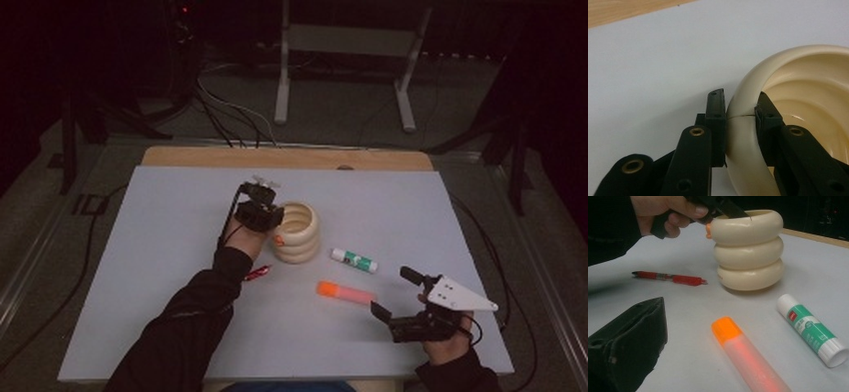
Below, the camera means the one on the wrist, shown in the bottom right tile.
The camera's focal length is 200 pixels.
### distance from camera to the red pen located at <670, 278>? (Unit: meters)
0.351 meters

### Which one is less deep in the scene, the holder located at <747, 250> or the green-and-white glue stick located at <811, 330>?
the green-and-white glue stick

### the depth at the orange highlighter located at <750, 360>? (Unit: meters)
0.180 meters

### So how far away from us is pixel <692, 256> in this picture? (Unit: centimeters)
44.1 centimeters

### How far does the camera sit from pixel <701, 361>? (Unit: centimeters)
20.7 centimeters

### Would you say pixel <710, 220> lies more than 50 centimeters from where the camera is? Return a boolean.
false

